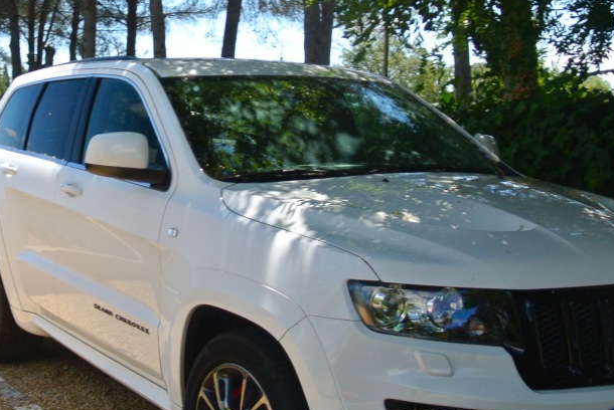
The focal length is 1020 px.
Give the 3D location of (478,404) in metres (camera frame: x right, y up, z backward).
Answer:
(0.54, -0.63, -3.24)

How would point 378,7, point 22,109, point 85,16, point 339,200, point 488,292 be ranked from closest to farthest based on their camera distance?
1. point 488,292
2. point 339,200
3. point 22,109
4. point 378,7
5. point 85,16

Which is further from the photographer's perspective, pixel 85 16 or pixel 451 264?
pixel 85 16

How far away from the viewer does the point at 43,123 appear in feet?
19.3

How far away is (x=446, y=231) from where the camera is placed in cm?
367

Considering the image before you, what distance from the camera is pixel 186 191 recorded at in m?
4.26

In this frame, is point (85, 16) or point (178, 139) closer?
point (178, 139)

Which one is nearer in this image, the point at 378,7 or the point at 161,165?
the point at 161,165

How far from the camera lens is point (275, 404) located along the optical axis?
356 centimetres

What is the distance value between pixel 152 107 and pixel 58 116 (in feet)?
3.90

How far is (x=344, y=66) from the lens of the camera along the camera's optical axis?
19.0ft

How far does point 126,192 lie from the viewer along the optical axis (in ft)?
15.3

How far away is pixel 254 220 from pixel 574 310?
1.18 metres

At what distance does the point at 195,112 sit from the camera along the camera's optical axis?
184 inches

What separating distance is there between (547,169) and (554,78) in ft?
2.68

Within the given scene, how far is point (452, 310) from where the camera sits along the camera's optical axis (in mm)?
3350

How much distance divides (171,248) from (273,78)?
1278mm

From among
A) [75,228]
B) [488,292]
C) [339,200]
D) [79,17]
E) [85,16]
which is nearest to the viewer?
[488,292]

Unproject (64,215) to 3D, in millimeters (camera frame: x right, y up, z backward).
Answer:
(-1265, -51, -5252)

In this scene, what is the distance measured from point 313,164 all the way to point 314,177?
14 cm

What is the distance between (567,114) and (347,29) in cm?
247

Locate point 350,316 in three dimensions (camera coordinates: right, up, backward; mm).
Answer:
(142, -364, -3346)

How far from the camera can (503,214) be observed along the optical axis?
12.9ft
